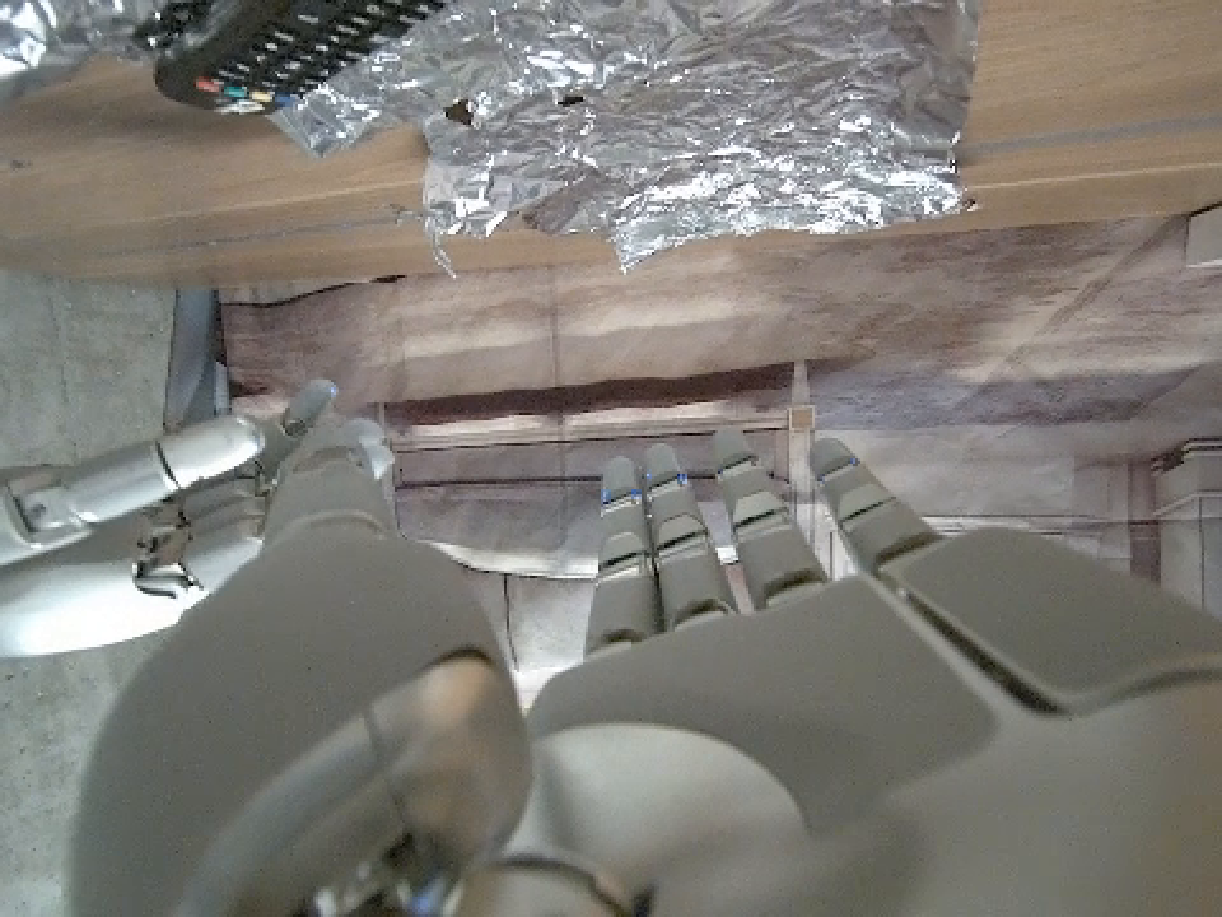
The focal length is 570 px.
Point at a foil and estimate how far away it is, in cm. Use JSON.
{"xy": [665, 123], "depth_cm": 31.0}
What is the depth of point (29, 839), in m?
0.784
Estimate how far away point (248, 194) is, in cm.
43.8
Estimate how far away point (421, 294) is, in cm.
82.0
